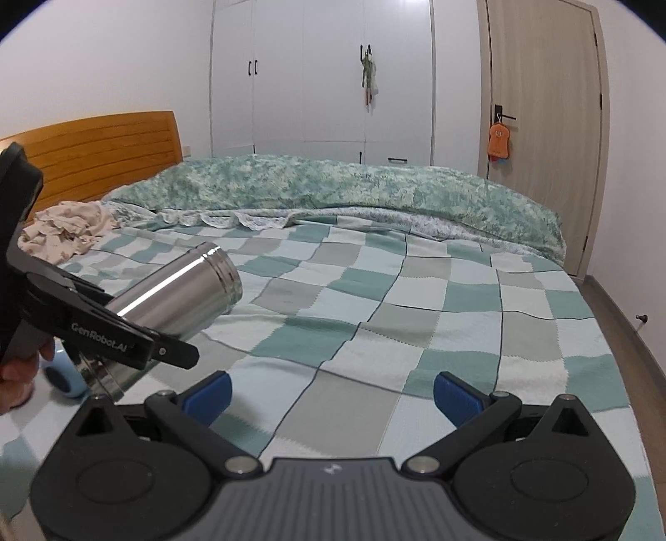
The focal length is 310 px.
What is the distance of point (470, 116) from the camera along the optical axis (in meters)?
1.53

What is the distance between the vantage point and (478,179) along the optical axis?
0.93m

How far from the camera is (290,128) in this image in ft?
6.38

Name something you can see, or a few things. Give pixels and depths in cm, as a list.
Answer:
- green duvet [354,187]: 86.2 cm
- bed [416,315]: 45.9 cm

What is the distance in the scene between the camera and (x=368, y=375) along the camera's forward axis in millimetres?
349

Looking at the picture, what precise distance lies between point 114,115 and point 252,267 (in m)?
1.65

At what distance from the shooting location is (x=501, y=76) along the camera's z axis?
1325 millimetres

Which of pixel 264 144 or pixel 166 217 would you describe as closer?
pixel 166 217

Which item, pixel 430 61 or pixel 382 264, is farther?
pixel 430 61

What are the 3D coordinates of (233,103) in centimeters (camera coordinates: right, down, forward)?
(-80.1, -154.3, 197.5)

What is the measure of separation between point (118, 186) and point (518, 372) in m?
1.98

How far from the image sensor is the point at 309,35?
61.27 inches

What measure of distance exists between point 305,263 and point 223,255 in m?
0.40

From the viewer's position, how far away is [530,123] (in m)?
1.40

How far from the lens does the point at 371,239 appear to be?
726 millimetres

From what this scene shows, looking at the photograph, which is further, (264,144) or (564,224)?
(264,144)

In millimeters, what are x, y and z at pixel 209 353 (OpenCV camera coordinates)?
(-167, 71, 384)

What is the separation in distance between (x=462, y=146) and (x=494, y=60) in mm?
664
